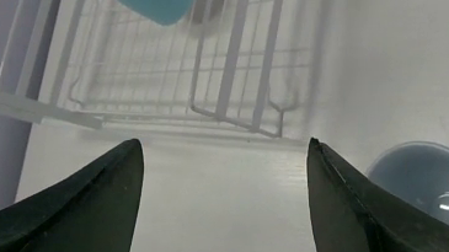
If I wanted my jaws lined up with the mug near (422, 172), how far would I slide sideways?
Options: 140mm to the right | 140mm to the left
140mm to the right
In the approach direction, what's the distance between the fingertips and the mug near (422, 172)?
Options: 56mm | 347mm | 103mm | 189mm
103mm
